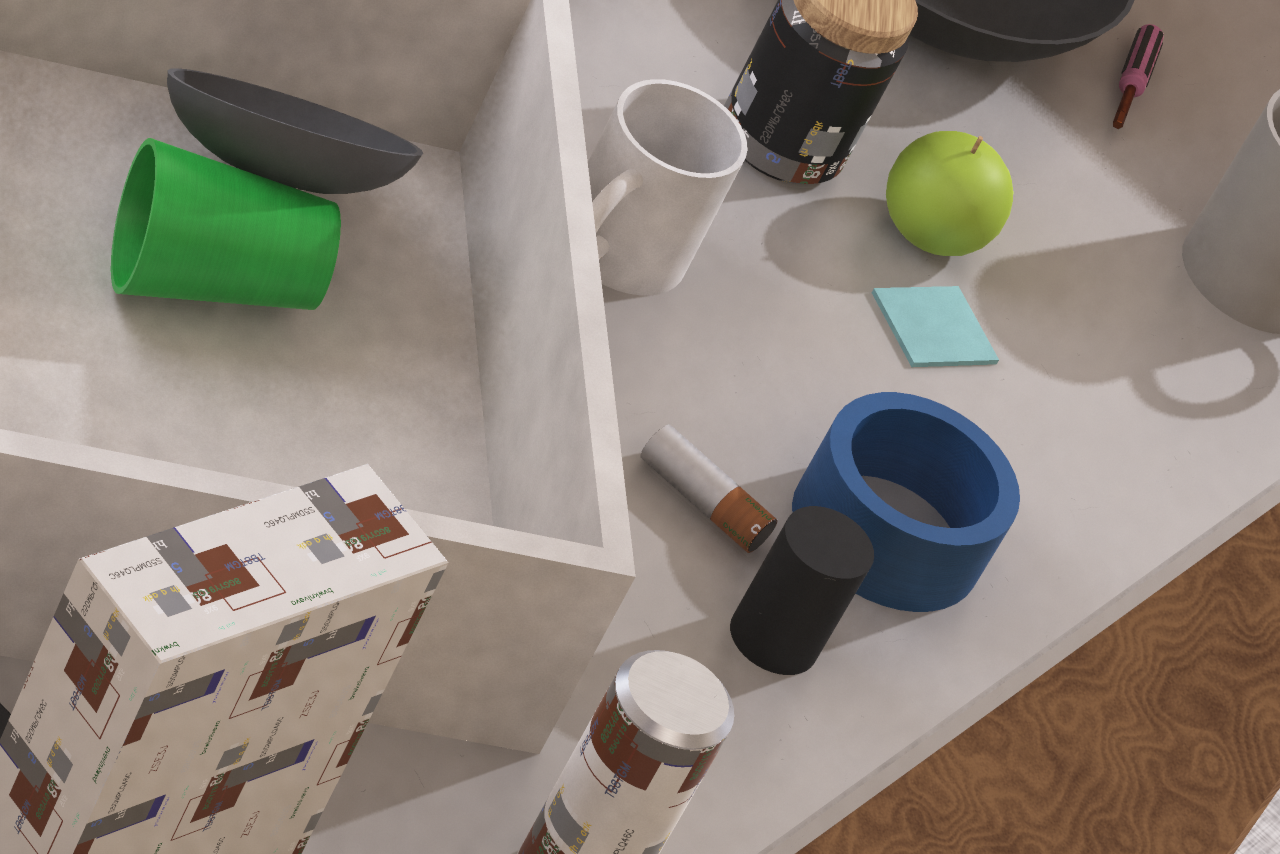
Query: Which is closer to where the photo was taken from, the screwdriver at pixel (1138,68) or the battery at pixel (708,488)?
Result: The battery is in front.
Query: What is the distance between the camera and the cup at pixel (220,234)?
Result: That's 7.6 feet.
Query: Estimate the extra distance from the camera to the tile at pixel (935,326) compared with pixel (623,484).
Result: Roughly 1.1 feet farther from the camera.
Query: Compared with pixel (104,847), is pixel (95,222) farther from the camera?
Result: Yes.
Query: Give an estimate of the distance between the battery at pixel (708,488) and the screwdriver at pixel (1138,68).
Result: My estimate is 1.6 feet.
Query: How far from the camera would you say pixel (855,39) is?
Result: Approximately 8.3 feet.
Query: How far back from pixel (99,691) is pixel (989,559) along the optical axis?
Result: Roughly 1.6 feet farther from the camera.
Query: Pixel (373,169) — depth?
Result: Somewhere near 7.7 feet.
